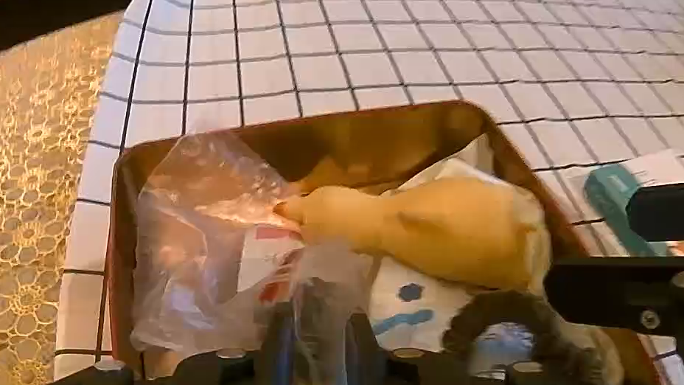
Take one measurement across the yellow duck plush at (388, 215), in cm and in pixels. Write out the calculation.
Physical size ≈ 11.2 cm
Edges: (290, 198), (550, 244)
Apparent size = √((550 − 290)² + (244 − 198)²) = 264 px
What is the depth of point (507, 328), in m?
0.177
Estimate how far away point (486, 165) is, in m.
0.266
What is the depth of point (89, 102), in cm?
36.7
